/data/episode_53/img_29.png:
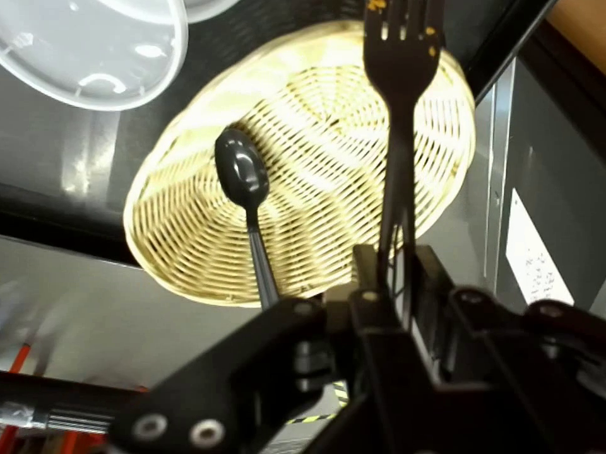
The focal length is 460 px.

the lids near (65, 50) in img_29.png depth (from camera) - 267 mm.
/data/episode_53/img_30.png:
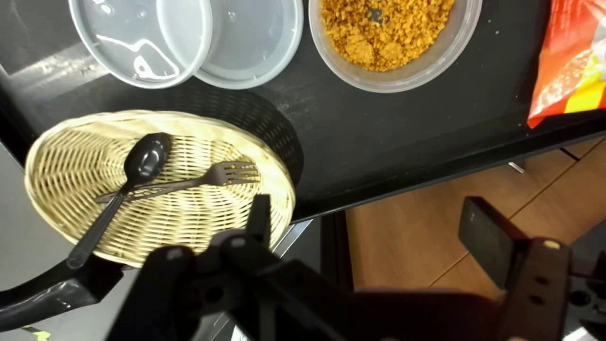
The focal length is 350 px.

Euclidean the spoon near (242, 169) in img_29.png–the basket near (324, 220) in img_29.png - 74 mm.
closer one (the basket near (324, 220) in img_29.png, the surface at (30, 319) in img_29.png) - The basket near (324, 220) in img_29.png.
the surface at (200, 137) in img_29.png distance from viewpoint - 284 mm.
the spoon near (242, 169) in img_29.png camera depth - 308 mm.
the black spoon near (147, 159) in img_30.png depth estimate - 334 mm.
